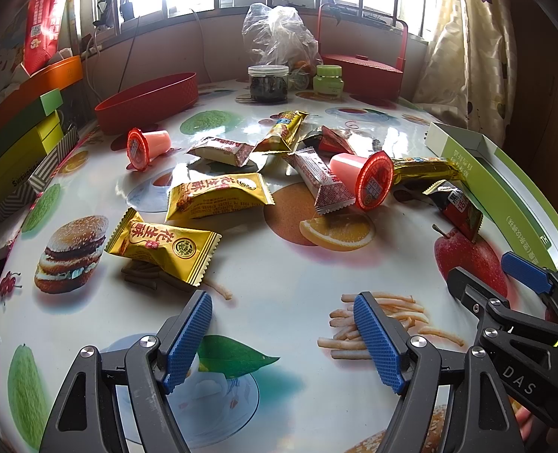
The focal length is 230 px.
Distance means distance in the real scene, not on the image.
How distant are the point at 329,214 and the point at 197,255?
97 mm

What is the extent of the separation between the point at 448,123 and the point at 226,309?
800 mm

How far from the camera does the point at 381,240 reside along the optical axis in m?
0.15

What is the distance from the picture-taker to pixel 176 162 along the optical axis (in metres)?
0.22

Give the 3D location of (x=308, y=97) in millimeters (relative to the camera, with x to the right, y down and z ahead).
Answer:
(54, -241, 378)

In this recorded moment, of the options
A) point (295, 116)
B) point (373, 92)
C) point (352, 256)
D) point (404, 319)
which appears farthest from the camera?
point (373, 92)

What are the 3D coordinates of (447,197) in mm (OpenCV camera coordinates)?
(146, -27, 161)

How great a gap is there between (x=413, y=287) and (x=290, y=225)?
0.09 m

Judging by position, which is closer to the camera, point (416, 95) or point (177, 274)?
point (177, 274)

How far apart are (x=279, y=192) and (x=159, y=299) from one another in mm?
119

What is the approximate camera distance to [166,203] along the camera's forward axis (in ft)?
0.58

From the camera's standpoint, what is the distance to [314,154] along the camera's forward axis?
188 millimetres

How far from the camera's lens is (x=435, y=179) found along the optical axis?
7.65 inches

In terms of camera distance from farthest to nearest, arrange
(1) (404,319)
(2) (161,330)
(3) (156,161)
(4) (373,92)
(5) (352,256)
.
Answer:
1. (4) (373,92)
2. (3) (156,161)
3. (5) (352,256)
4. (1) (404,319)
5. (2) (161,330)

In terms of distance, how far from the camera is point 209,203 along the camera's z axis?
0.16 m

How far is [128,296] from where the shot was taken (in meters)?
0.12

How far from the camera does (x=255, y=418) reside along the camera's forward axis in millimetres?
79

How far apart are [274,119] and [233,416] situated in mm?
319

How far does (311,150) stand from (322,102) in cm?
22.6

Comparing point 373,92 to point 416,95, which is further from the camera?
point 416,95

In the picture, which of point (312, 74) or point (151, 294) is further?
point (312, 74)

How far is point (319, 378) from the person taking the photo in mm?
93

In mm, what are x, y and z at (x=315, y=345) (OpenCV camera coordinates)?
(19, 61, 106)
